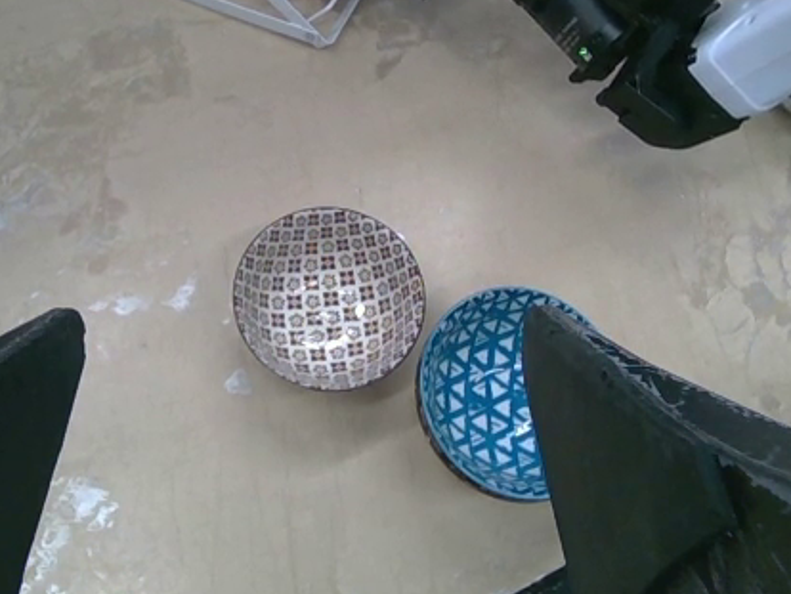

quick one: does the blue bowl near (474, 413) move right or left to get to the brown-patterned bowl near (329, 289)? left
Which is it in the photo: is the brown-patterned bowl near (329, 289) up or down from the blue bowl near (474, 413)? up
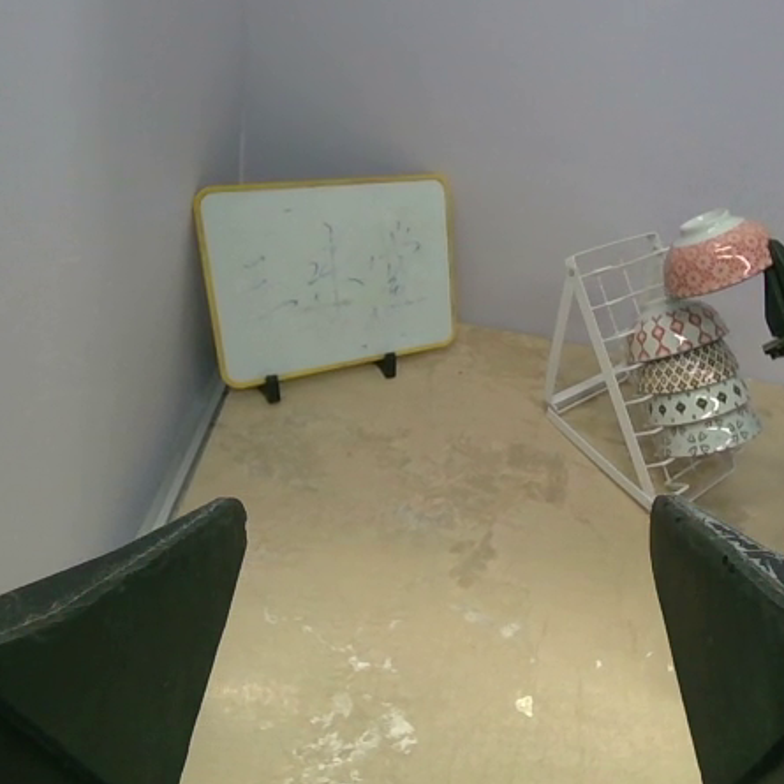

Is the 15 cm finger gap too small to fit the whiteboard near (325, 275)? yes
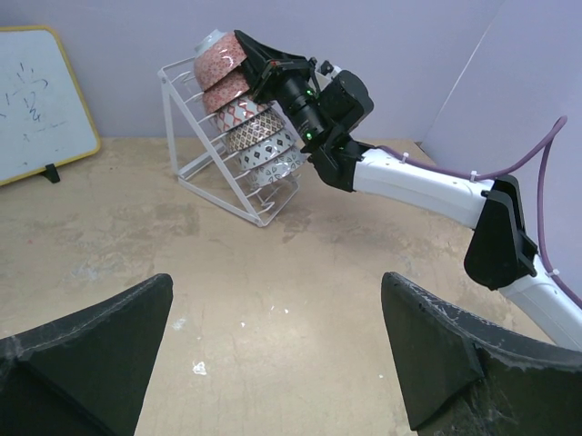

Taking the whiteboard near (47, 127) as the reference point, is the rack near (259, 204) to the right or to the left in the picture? right
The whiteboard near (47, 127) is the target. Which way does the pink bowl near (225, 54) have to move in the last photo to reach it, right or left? left
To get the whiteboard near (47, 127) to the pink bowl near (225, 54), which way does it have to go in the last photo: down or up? up
